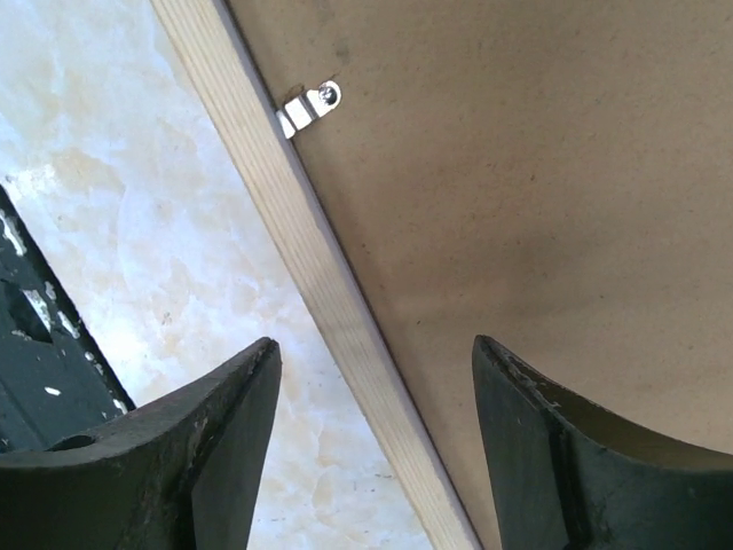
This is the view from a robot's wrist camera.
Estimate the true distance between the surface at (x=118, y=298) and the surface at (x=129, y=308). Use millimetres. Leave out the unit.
5
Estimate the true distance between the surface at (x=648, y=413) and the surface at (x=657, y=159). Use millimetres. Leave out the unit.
95
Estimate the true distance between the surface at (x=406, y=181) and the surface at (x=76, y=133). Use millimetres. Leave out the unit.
106
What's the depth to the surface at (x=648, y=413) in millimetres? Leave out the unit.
180
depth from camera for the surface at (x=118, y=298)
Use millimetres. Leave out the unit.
182
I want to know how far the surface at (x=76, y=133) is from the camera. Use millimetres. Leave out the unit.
160
